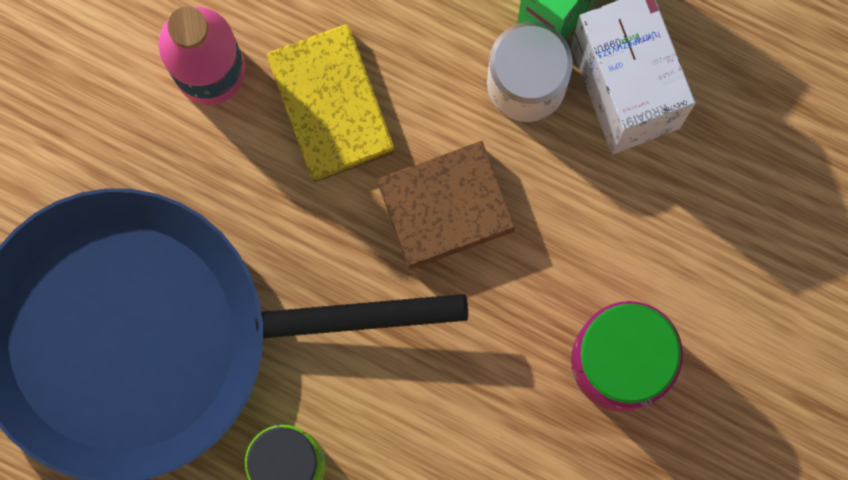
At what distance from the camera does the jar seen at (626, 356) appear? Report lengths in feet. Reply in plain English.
It's roughly 8.1 feet from the lens.
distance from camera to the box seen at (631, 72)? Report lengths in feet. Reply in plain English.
The depth is 8.0 feet.
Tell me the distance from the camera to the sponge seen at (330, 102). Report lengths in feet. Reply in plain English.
I'd estimate 8.4 feet.
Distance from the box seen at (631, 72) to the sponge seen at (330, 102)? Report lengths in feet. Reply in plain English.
Roughly 0.9 feet in a straight line.
